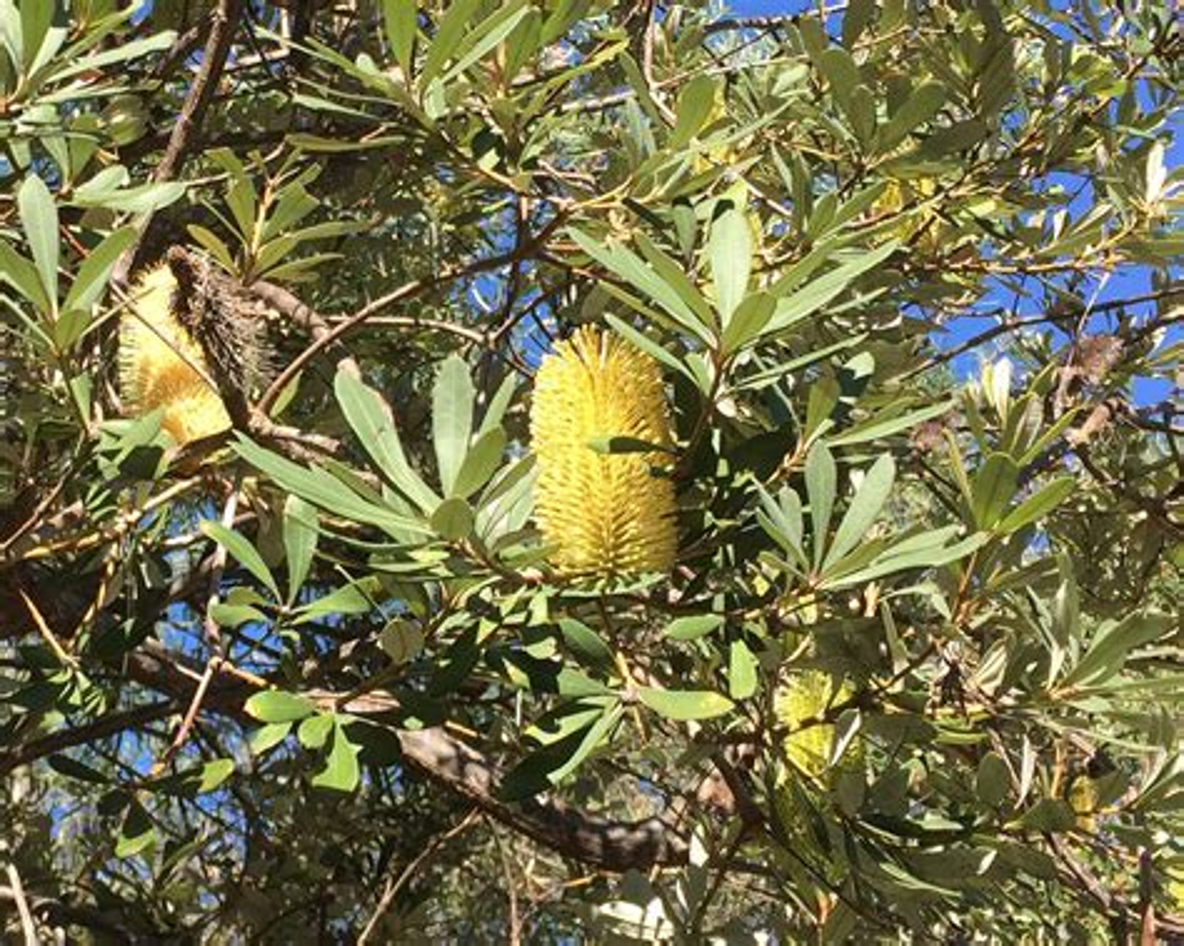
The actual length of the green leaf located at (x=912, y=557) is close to 8.0 cm.
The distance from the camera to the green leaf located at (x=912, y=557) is 113.3 cm.
